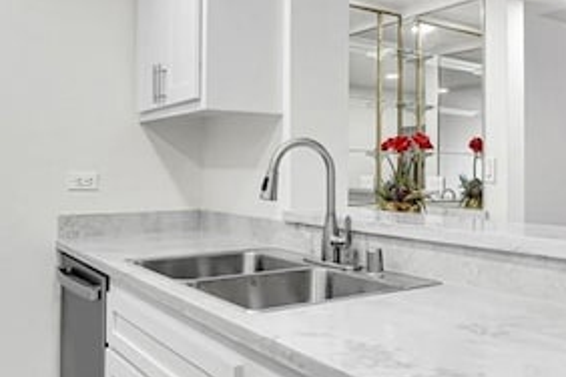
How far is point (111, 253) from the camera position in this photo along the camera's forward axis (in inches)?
84.1

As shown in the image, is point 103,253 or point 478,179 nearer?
point 103,253

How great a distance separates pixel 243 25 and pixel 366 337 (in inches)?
55.0

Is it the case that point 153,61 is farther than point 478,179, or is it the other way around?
point 478,179

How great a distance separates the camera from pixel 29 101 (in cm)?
245

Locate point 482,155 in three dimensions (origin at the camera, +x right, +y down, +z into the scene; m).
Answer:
(1.05, -0.18, 3.00)

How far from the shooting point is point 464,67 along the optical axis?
3422 millimetres

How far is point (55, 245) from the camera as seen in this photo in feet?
8.30

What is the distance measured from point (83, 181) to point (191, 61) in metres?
0.78

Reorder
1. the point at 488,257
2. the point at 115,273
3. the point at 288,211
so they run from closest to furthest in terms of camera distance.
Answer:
the point at 488,257 < the point at 115,273 < the point at 288,211

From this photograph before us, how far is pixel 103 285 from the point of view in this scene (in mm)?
1960

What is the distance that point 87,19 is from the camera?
2566mm

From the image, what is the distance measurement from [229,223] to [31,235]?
791mm

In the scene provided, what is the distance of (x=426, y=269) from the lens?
5.41 ft

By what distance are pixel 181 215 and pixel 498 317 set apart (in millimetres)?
1843

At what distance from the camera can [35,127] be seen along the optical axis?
97.2 inches

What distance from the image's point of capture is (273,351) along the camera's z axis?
108 cm

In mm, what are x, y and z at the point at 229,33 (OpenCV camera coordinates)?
(-185, -564, 2123)

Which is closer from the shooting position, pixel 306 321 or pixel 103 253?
pixel 306 321

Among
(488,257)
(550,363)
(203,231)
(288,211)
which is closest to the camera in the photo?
(550,363)

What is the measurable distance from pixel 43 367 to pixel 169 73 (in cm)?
129

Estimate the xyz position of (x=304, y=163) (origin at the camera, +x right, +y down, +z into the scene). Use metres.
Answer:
(0.09, -0.10, 2.30)

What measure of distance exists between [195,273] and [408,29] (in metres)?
2.31
